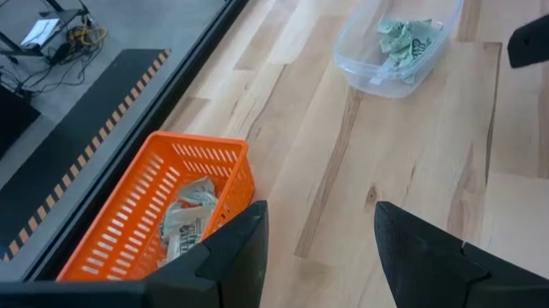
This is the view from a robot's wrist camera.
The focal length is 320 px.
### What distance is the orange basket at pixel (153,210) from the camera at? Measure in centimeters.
Estimated at 31.7 centimeters.

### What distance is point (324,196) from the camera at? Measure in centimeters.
Estimated at 28.1 centimeters.

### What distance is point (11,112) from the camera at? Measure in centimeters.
Estimated at 213.3 centimeters.

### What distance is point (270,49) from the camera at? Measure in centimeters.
Estimated at 43.0 centimeters.

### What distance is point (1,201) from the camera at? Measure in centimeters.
Estimated at 184.4 centimeters.

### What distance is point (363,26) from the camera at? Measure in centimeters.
Estimated at 39.4 centimeters.

